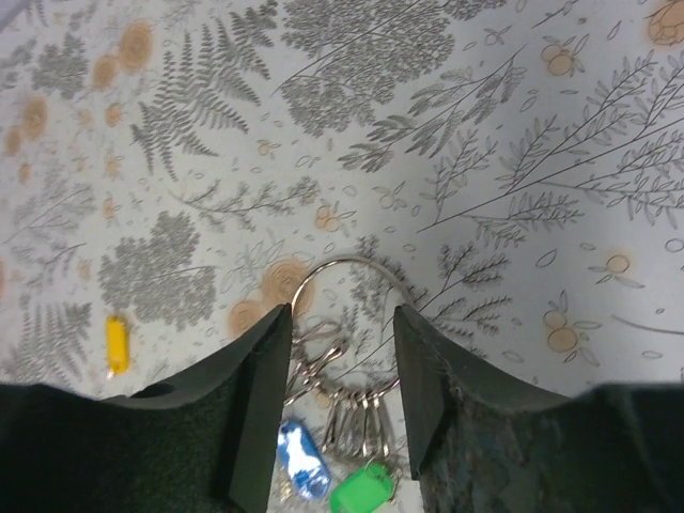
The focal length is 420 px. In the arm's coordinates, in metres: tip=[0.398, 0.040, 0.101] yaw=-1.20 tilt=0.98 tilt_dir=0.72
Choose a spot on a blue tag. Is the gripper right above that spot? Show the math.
Blue tag: pixel (297, 453)
Where the gripper would land: (420, 299)
Offset right in the picture ≈ -0.076 m
Offset up in the picture ≈ -0.097 m
Picture right, in the arm's axes = (cos(yaw), sin(yaw)) = (cos(-1.20), sin(-1.20)) = (0.362, -0.932)
Picture up, in the arm's axes = (-sin(yaw), cos(yaw)) = (0.932, 0.362)
Move = offset right × picture right + offset up × picture up = -0.076 × (0.362, -0.932) + (-0.097) × (0.932, 0.362) = (-0.118, 0.036) m
Goal = tip + move = (0.398, 0.040) + (-0.118, 0.036) = (0.280, 0.076) m
Length of the move = √((-0.118)² + 0.036²) = 0.123 m
Lined up (within 0.02 m)? 0.123 ≥ 0.02, so no
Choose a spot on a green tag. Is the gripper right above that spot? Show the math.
Green tag: pixel (367, 488)
Where the gripper would land: (420, 299)
Offset right in the picture ≈ -0.031 m
Offset up in the picture ≈ -0.109 m
Picture right, in the arm's axes = (cos(yaw), sin(yaw)) = (cos(-1.20), sin(-1.20)) = (0.362, -0.932)
Picture up, in the arm's axes = (-sin(yaw), cos(yaw)) = (0.932, 0.362)
Move = offset right × picture right + offset up × picture up = -0.031 × (0.362, -0.932) + (-0.109) × (0.932, 0.362) = (-0.113, -0.011) m
Goal = tip + move = (0.398, 0.040) + (-0.113, -0.011) = (0.285, 0.029) m
Length of the move = √((-0.113)² + (-0.011)²) = 0.114 m
Lined up (within 0.02 m)? 0.114 ≥ 0.02, so no
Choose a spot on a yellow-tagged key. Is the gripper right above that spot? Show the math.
Yellow-tagged key: pixel (118, 337)
Where the gripper would land: (420, 299)
Offset right in the picture ≈ -0.245 m
Offset up in the picture ≈ -0.038 m
Picture right, in the arm's axes = (cos(yaw), sin(yaw)) = (cos(-1.20), sin(-1.20)) = (0.362, -0.932)
Picture up, in the arm's axes = (-sin(yaw), cos(yaw)) = (0.932, 0.362)
Move = offset right × picture right + offset up × picture up = -0.245 × (0.362, -0.932) + (-0.038) × (0.932, 0.362) = (-0.124, 0.215) m
Goal = tip + move = (0.398, 0.040) + (-0.124, 0.215) = (0.274, 0.255) m
Length of the move = √((-0.124)² + 0.215²) = 0.248 m
Lined up (within 0.02 m)? 0.248 ≥ 0.02, so no
